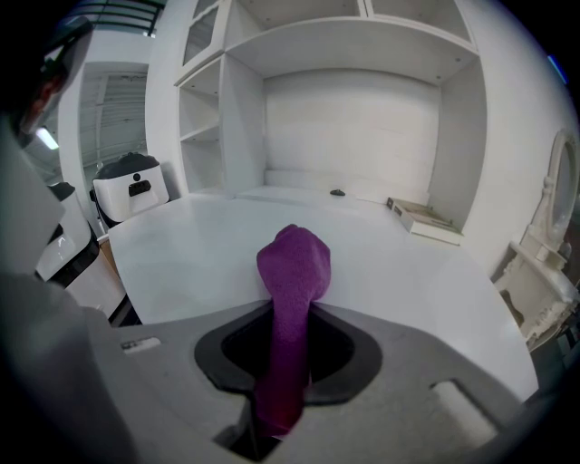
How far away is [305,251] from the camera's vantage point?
0.11 metres

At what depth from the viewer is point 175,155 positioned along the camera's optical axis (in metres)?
0.80

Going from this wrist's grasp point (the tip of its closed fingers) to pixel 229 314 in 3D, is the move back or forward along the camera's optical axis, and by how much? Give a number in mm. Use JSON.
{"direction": "back", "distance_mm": 32}

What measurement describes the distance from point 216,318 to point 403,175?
2.017ft

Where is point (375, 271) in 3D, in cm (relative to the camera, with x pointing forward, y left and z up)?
(16.5, -11.2, -5.3)

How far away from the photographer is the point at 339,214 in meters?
0.33

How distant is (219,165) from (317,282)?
761mm

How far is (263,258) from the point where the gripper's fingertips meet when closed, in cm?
3.6

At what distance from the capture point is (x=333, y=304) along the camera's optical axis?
0.13 meters

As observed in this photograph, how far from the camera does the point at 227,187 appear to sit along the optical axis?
1.353 ft

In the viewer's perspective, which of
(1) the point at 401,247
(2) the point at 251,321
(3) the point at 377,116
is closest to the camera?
(2) the point at 251,321

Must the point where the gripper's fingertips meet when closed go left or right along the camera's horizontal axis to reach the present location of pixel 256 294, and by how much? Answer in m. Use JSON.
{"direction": "left", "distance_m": 0.030}

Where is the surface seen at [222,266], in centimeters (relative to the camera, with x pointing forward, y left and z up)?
(16.8, 9.2, -4.6)

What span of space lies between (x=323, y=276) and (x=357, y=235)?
17.5 centimetres

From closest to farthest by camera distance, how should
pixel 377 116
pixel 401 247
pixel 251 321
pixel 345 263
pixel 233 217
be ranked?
1. pixel 251 321
2. pixel 345 263
3. pixel 401 247
4. pixel 233 217
5. pixel 377 116

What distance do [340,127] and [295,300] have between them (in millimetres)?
562

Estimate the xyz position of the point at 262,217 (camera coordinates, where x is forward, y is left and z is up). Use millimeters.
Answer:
(311, 69, 35)

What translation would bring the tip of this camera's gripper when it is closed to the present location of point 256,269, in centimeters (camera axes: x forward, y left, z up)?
(6.2, 3.8, 0.6)

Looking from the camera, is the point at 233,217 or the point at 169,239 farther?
the point at 233,217

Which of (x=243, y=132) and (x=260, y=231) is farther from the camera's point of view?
(x=243, y=132)

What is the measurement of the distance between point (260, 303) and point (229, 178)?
42.6cm

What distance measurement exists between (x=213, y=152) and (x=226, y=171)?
0.32 m

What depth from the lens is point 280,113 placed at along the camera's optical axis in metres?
0.46

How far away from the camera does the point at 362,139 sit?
1.322ft

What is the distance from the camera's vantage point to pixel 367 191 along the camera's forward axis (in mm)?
463

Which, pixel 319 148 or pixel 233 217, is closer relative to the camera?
pixel 233 217

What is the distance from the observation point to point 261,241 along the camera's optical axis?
22.5 cm
